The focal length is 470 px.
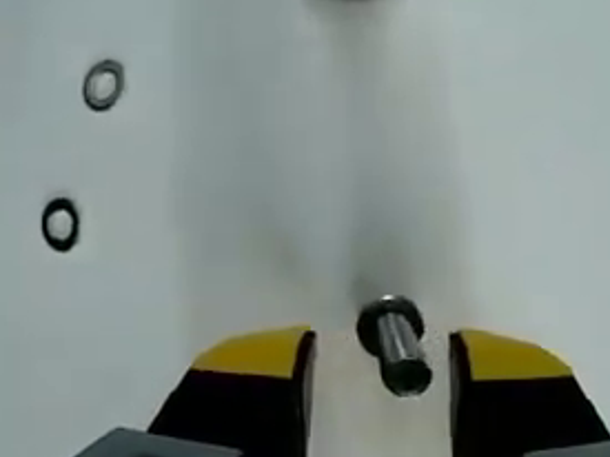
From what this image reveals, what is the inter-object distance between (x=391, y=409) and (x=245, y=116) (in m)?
0.10

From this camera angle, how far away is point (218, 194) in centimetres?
15.0

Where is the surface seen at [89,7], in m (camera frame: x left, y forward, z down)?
(0.090, 0.160, -0.083)

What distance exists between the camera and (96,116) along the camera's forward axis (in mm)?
157

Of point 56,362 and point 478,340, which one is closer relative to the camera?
point 478,340

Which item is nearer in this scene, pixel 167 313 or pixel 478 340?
pixel 478 340

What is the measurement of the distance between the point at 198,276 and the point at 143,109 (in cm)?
6.0

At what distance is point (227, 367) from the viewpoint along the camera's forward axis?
9.6cm

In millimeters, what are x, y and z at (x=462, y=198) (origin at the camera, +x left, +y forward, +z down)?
(-49, 140, -8)

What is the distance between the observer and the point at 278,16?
15.0 cm

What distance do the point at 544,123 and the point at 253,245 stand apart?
0.10 metres

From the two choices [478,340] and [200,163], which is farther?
[200,163]

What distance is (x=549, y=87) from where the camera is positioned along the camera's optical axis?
0.14 meters

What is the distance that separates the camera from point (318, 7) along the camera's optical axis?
0.15 metres

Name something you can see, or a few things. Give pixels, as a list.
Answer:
- small grey metal bolt [395, 347]

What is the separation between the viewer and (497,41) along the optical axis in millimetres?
140

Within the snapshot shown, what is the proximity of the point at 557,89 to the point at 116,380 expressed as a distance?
0.18m

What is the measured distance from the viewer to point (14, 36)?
165mm
